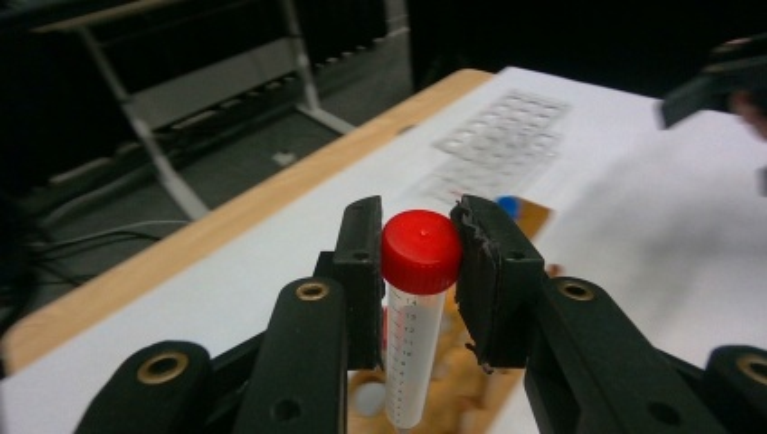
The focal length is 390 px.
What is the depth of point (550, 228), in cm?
40.7
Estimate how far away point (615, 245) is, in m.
0.380
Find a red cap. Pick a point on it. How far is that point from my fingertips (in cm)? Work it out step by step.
Where the fingertips would meet: pixel (416, 243), depth ≈ 11.4 cm
Red cap: pixel (418, 239), depth ≈ 9.3 cm
Ahead = object depth − fingertip depth = 9.3 − 11.4 = -2.1 cm
Right of the fingertips ≈ -0.1 cm
Down from the fingertips ≈ -0.2 cm
Total distance = √(ahead² + right² + down²) = √((-2.1)² + (-0.1)² + (-0.2)²) = 2.1 cm
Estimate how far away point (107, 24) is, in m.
1.528
